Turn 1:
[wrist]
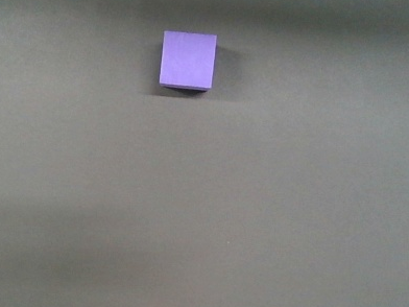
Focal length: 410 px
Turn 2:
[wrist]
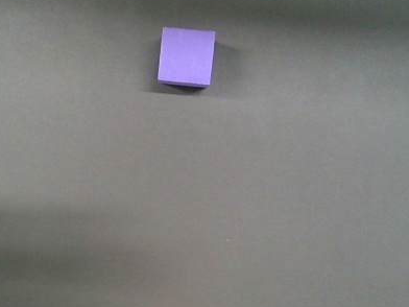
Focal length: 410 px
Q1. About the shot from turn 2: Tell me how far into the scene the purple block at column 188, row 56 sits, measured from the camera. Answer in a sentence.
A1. The distance between the camera and the purple block at column 188, row 56 comes out to 0.463 meters.

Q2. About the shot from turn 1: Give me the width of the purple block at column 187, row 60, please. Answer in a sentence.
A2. The true width of the purple block at column 187, row 60 is 0.063 meters.

